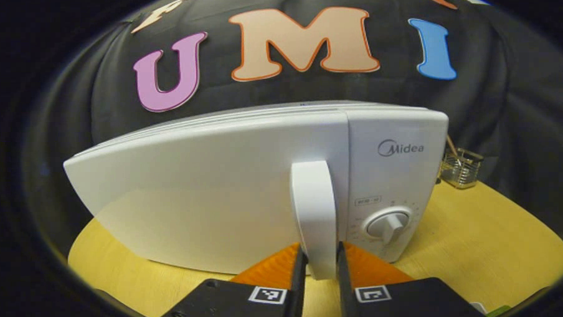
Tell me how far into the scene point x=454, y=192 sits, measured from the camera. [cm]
30.7 cm, roughly.
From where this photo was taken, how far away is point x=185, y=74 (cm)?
Its depth is about 44.7 cm.
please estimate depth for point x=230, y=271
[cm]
Roughly 18.3 cm.
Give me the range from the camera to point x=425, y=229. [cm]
Around 23.9 cm.
